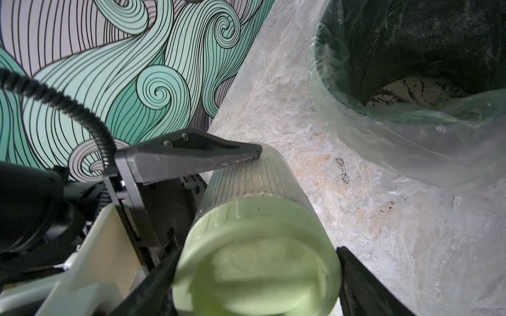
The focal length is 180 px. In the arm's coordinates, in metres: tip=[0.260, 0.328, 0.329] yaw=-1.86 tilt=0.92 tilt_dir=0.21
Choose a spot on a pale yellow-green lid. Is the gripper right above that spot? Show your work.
Pale yellow-green lid: pixel (257, 263)
Going straight down, the gripper lands at: (258, 257)
Error right in the image: about 0.007 m
Error up in the image: about 0.000 m
Image right, in the arm's axes = (cos(yaw), sin(yaw)) = (cos(-1.86), sin(-1.86)) = (-0.285, -0.958)
Image up, in the arm's axes = (-sin(yaw), cos(yaw)) = (0.958, -0.285)
Move = error right * image right + error up * image up = 0.007 * (-0.285, -0.958) + 0.000 * (0.958, -0.285) = (-0.002, -0.007) m
Goal = tip + move = (0.260, 0.328) + (-0.002, -0.007) = (0.258, 0.321) m
Distance to move = sqrt((-0.002)^2 + (-0.007)^2) = 0.007 m
Lined up (within 0.02 m)? 0.007 < 0.02, so yes
